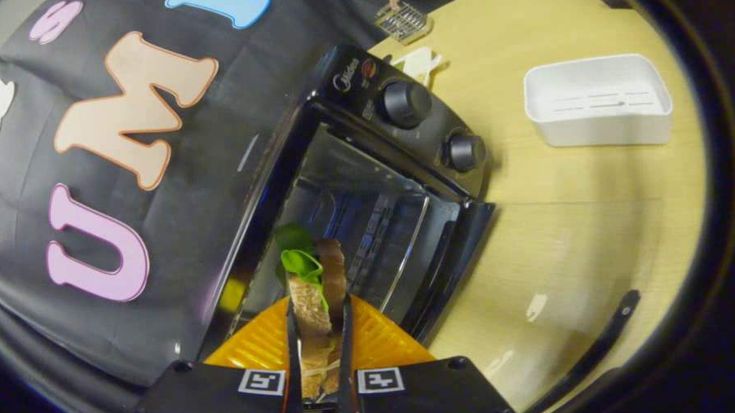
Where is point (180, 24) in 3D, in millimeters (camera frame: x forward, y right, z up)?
(379, -433, 517)

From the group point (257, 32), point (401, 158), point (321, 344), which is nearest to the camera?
point (321, 344)

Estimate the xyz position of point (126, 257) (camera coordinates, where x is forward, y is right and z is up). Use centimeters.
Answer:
(40.6, -52.4, -14.7)

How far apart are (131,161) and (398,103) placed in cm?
56.2

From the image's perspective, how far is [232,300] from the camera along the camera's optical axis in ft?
0.392

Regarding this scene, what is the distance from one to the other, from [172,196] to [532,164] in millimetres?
622

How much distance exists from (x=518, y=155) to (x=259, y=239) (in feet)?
0.813

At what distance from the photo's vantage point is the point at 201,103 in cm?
46.5

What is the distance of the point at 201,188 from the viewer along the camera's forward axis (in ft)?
1.634

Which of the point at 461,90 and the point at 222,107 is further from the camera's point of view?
the point at 222,107

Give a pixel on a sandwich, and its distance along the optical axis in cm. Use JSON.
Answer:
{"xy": [316, 311], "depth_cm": 11.9}

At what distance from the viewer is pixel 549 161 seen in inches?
8.12

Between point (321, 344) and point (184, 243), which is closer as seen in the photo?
point (321, 344)

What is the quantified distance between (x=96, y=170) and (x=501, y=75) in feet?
2.504

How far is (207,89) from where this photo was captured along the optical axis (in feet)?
1.529

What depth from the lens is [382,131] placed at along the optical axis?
16.2 centimetres

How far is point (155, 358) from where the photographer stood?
1.450 ft

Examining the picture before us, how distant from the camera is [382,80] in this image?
0.159m

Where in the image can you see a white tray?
(597, 101)

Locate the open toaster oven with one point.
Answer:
(365,206)
